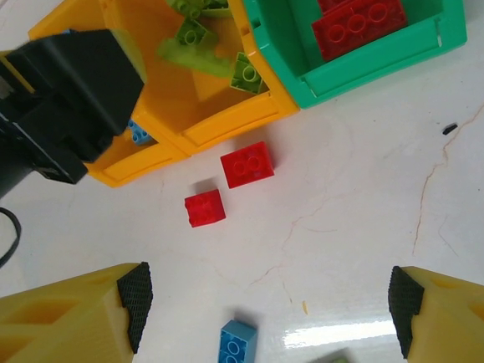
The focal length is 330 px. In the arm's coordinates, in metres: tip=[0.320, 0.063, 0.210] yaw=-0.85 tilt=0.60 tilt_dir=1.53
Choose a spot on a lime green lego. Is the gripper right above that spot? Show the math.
Lime green lego: at (192, 57)
Going straight down, the gripper lands at: (376, 189)
Gap right in the image ≈ -0.161 m
Gap up in the image ≈ 0.117 m
Image right, in the arm's axes = (cos(yaw), sin(yaw)) = (cos(-0.85), sin(-0.85)) = (0.660, -0.751)
Image up, in the arm's axes = (-sin(yaw), cos(yaw)) = (0.751, 0.660)
Move = gap right × image right + gap up × image up = -0.161 × (0.660, -0.751) + 0.117 × (0.751, 0.660) = (-0.018, 0.198) m
Goal = tip + move = (0.320, 0.063) + (-0.018, 0.198) = (0.302, 0.261) m
Distance to move = √((-0.018)² + 0.198²) = 0.199 m
Lined up (within 0.02 m)? 0.199 ≥ 0.02, so no
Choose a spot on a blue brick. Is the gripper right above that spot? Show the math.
Blue brick: at (238, 337)
Going straight down, the gripper lands at: (376, 189)
Gap right in the image ≈ -0.121 m
Gap up in the image ≈ -0.150 m
Image right, in the arm's axes = (cos(yaw), sin(yaw)) = (cos(-0.85), sin(-0.85)) = (0.660, -0.751)
Image up, in the arm's axes = (-sin(yaw), cos(yaw)) = (0.751, 0.660)
Move = gap right × image right + gap up × image up = -0.121 × (0.660, -0.751) + (-0.150) × (0.751, 0.660) = (-0.193, -0.008) m
Goal = tip + move = (0.320, 0.063) + (-0.193, -0.008) = (0.127, 0.055) m
Distance to move = √((-0.193)² + (-0.008)²) = 0.193 m
Lined up (within 0.02 m)? 0.193 ≥ 0.02, so no
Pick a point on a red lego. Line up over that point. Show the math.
Red lego: at (376, 15)
Going straight down, the gripper lands at: (376, 189)
Gap right in the image ≈ 0.001 m
Gap up in the image ≈ 0.131 m
Image right, in the arm's axes = (cos(yaw), sin(yaw)) = (cos(-0.85), sin(-0.85)) = (0.660, -0.751)
Image up, in the arm's axes = (-sin(yaw), cos(yaw)) = (0.751, 0.660)
Move = gap right × image right + gap up × image up = 0.001 × (0.660, -0.751) + 0.131 × (0.751, 0.660) = (0.099, 0.086) m
Goal = tip + move = (0.320, 0.063) + (0.099, 0.086) = (0.419, 0.149) m
Distance to move = √(0.099² + 0.086²) = 0.131 m
Lined up before moving (within 0.02 m)? 0.131 ≥ 0.02, so no
